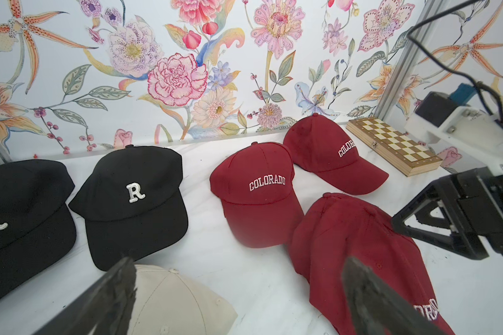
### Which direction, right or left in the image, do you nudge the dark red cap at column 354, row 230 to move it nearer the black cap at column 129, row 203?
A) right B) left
B)

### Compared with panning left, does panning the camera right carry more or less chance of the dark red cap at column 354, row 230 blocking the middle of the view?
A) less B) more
B)

